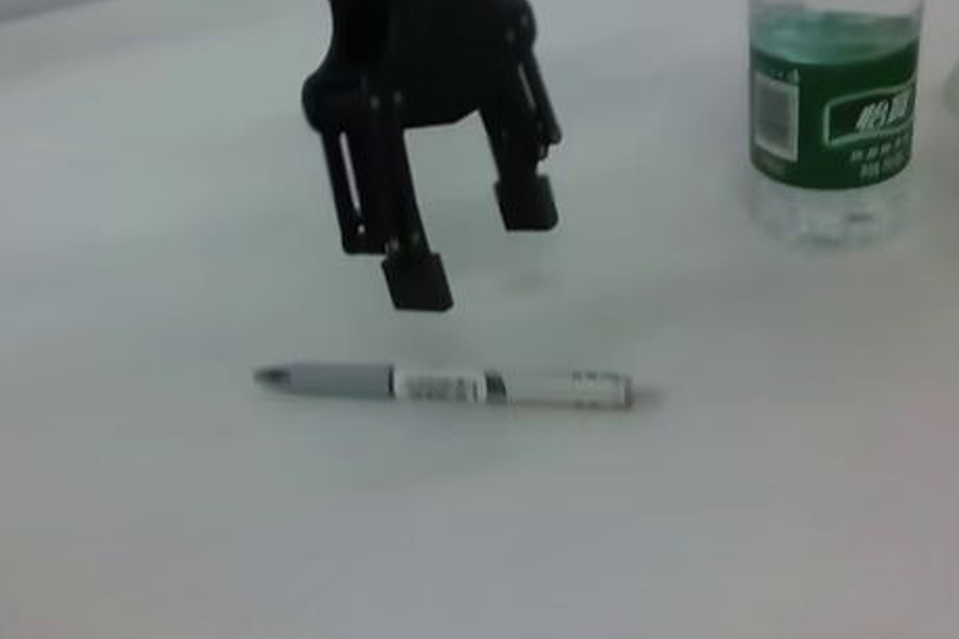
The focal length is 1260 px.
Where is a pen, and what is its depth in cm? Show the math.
Location: (450, 389)
Edges: (255, 377), (633, 392)
Apparent span = √((633 - 255)² + (392 - 377)²) = 378 px
Actual span ≈ 13.9 cm
Depth = focal length · actual span / apparent span = 1260 · 13.9 / 378 = 46.3 cm
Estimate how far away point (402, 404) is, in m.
0.46
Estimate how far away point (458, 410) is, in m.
0.45
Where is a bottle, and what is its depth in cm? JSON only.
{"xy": [834, 7], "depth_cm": 44.1}
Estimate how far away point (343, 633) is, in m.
0.37
